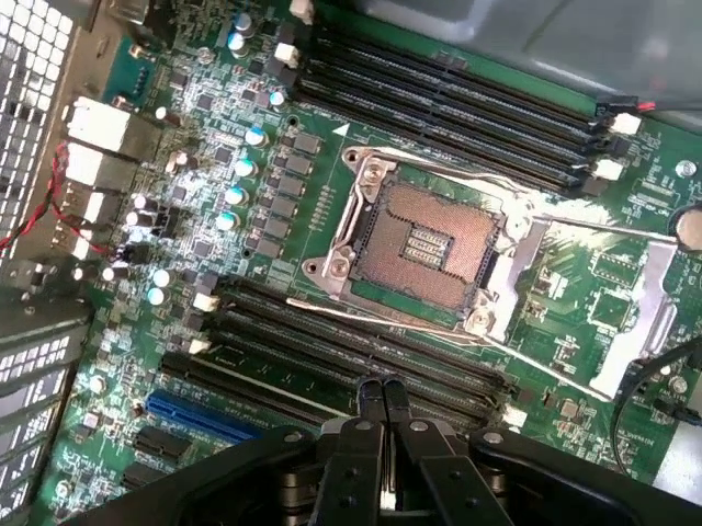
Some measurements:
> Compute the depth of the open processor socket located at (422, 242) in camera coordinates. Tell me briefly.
Approximately 20.3cm.
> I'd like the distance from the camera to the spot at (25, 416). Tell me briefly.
It's roughly 19.3cm from the lens.
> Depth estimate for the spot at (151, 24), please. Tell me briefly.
Its depth is about 18.6cm.
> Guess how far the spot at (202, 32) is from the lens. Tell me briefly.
It's about 20.4cm away.
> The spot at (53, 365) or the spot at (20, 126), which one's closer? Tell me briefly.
The spot at (20, 126) is closest.
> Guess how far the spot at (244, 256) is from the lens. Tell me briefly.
It's 20.9cm away.
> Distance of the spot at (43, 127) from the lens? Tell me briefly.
Somewhere near 17.0cm.
